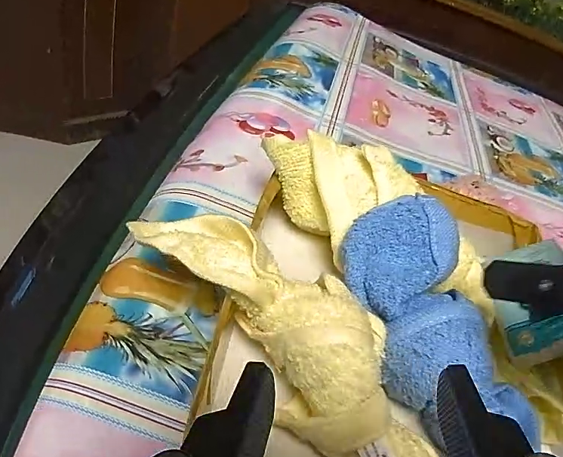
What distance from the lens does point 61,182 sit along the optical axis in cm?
138.3

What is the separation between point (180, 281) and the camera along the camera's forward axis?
0.811ft

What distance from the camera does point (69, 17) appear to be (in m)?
1.23

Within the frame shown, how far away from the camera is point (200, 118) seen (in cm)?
38.0

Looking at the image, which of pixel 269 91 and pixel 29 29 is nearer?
pixel 269 91

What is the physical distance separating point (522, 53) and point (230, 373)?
1361 millimetres

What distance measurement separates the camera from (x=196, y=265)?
19.2 centimetres

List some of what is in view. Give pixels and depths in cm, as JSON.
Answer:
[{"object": "blue tissue pack", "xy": [541, 332], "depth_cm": 20.3}, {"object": "wooden cabinet", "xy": [118, 23], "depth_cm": 133.2}, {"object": "blue towel", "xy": [420, 294], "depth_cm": 21.5}, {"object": "yellow towel", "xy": [318, 347], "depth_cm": 17.8}]

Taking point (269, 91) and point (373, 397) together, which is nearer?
point (373, 397)

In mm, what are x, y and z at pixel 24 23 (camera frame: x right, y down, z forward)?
(-841, -660, 1224)

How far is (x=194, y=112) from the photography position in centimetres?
38.3

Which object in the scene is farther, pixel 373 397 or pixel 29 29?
pixel 29 29

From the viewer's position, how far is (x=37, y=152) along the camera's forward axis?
1.46m

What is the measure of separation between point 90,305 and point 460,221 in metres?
0.24

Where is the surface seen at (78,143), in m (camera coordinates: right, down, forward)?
(-0.726, -0.306, 1.526)

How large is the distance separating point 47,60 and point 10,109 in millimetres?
281

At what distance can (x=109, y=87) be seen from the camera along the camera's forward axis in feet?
4.86

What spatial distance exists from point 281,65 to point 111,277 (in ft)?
0.97
